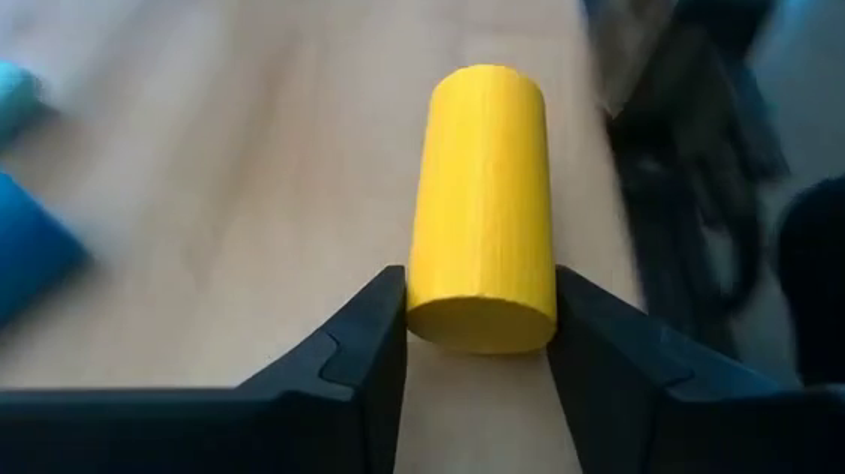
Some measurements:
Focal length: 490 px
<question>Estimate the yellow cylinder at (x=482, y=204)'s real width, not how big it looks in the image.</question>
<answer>1.0 in.</answer>
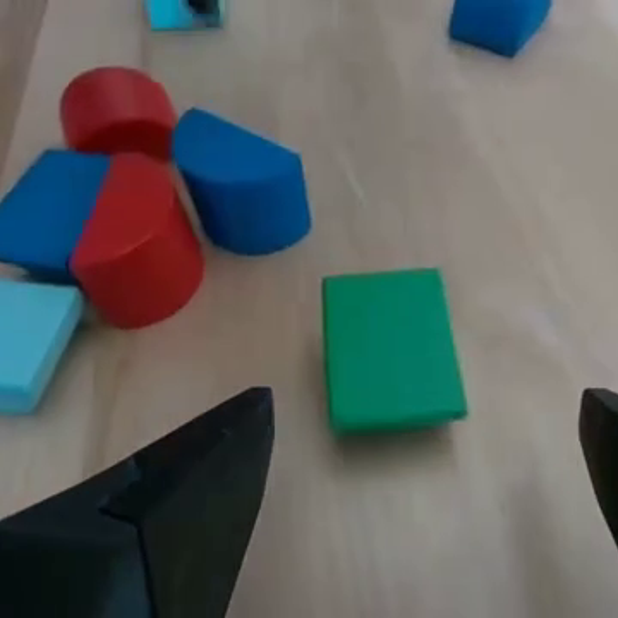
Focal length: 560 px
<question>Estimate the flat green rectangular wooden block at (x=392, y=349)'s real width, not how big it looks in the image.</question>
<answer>1.1 in.</answer>
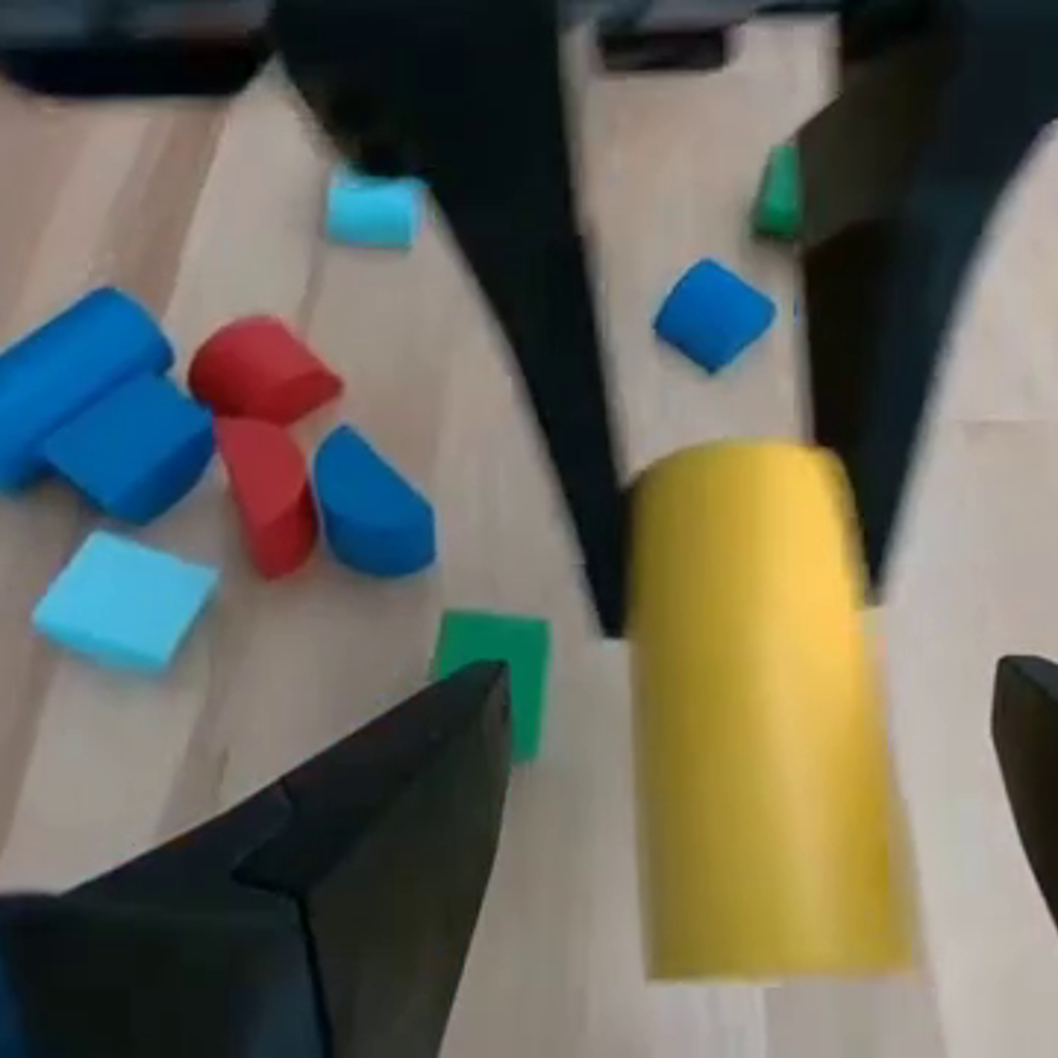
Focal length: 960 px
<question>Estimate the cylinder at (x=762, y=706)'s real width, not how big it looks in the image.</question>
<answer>1.1 in.</answer>
